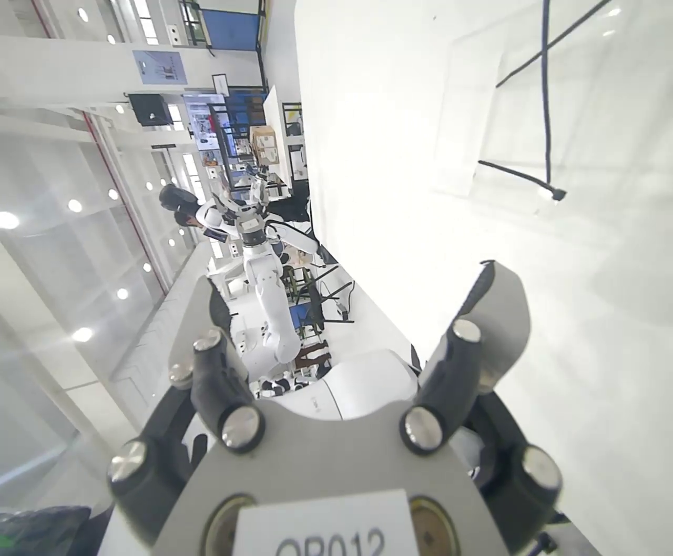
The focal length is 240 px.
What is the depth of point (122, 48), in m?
3.150
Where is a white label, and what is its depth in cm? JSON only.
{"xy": [372, 524], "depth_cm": 4.3}
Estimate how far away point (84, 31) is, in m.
3.097
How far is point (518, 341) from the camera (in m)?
0.079
